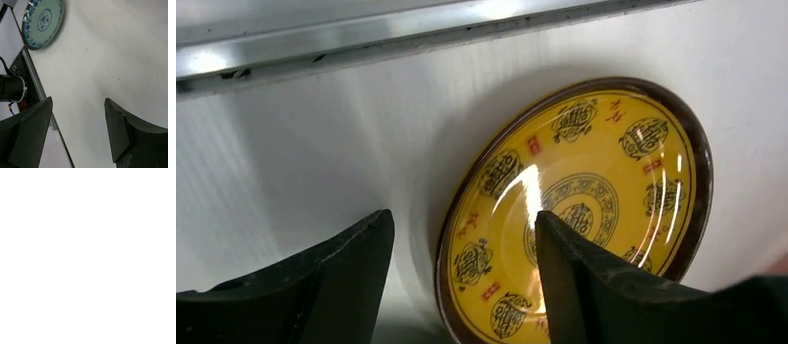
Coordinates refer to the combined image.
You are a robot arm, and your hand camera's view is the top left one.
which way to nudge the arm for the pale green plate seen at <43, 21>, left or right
left
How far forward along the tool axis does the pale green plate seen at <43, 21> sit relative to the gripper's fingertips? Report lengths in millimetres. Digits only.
236
